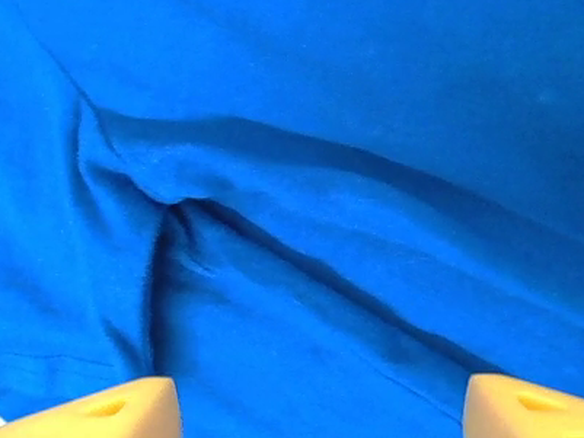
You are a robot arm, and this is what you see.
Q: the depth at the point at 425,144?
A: 138 mm
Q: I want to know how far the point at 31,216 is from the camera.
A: 202 mm
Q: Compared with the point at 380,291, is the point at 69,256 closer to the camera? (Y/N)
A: N
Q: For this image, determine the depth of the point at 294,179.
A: 157 mm
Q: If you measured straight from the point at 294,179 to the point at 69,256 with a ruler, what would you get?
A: 87 mm
